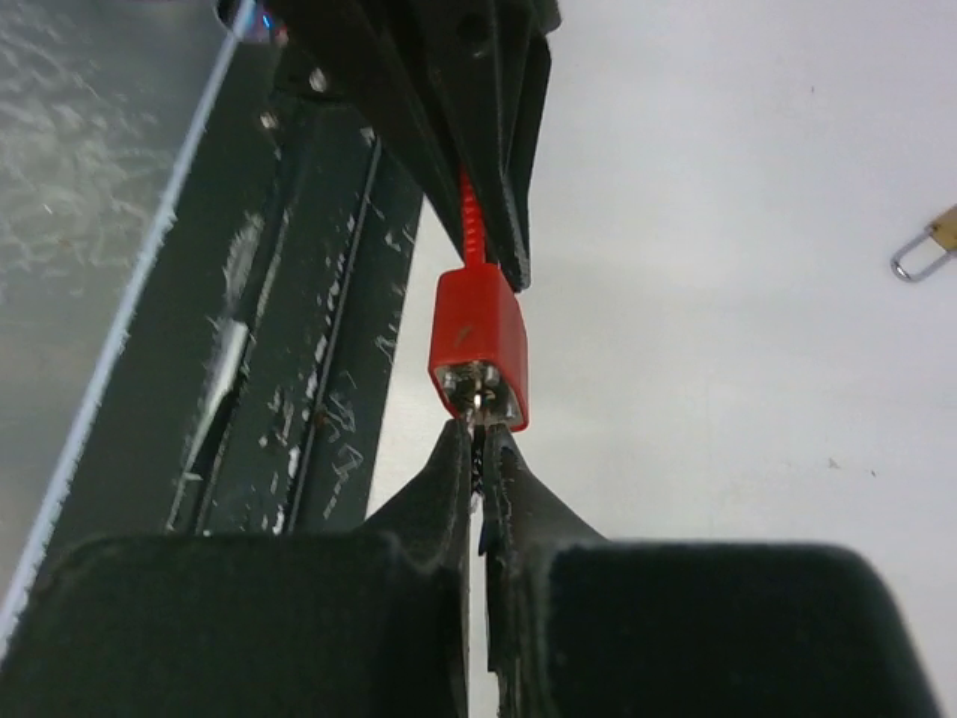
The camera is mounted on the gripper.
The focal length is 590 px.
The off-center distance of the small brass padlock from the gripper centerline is 0.313 m right.
